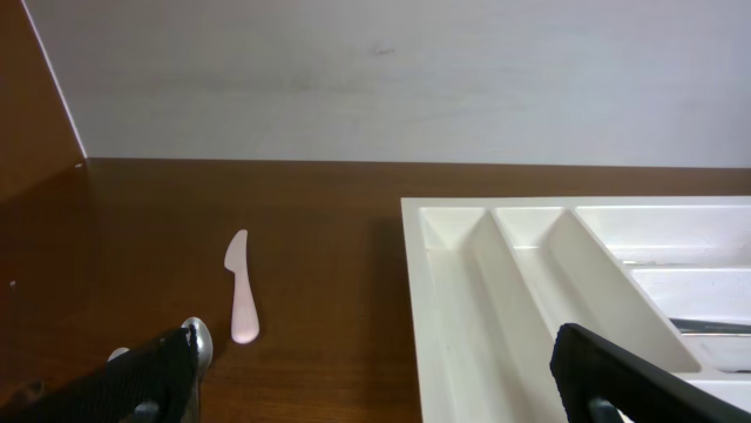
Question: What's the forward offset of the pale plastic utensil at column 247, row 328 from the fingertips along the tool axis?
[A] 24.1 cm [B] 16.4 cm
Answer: [B]

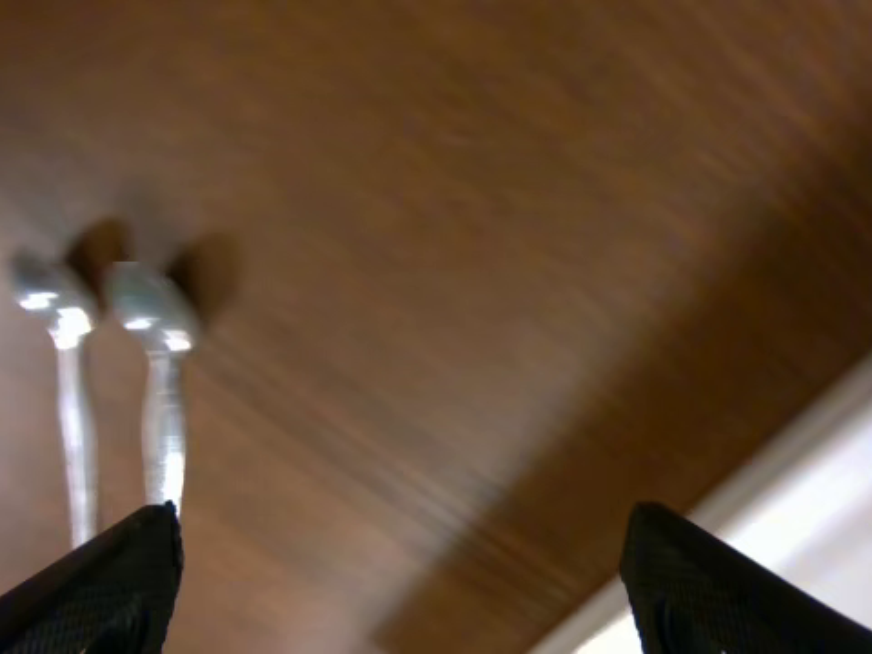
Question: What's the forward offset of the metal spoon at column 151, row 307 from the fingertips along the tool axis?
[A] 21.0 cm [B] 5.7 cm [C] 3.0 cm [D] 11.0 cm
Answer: [D]

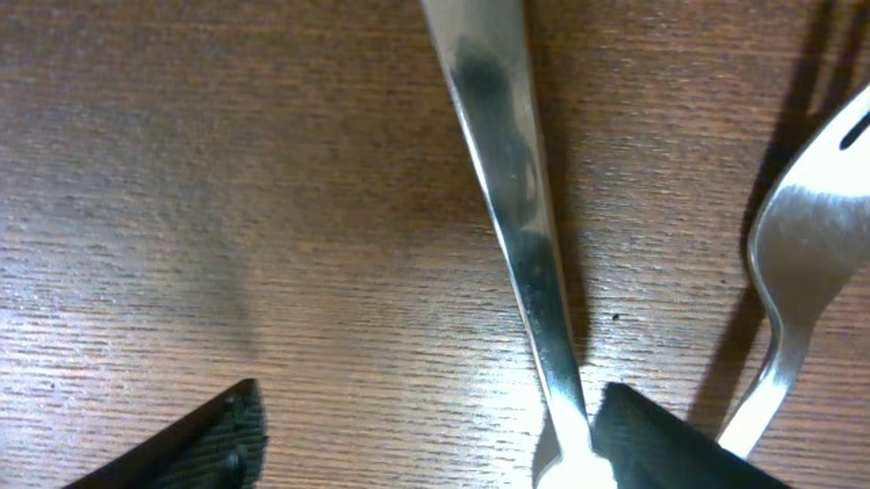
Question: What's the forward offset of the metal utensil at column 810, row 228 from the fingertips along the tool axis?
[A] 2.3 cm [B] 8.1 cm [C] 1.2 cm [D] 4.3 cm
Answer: [C]

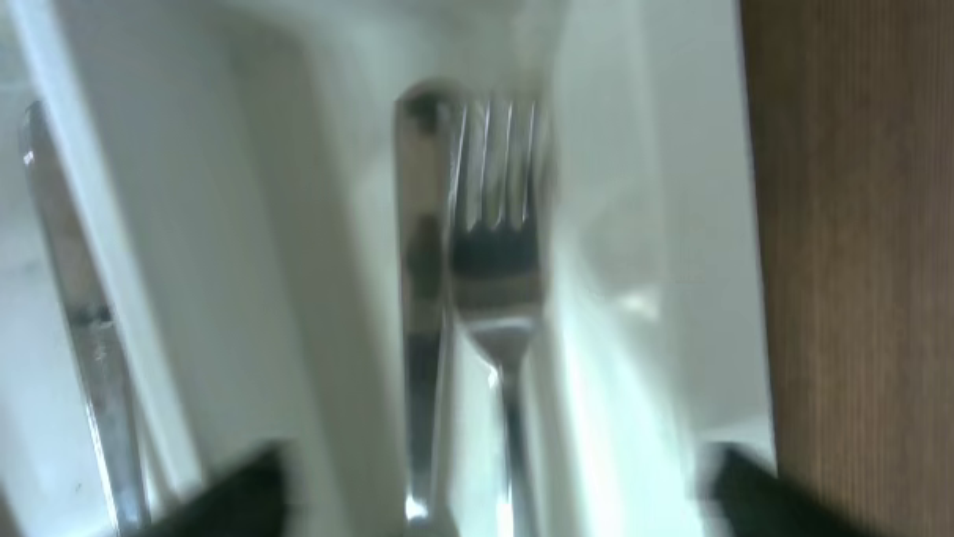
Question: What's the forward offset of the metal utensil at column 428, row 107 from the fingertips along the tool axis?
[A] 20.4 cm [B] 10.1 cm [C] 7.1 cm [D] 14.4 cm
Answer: [C]

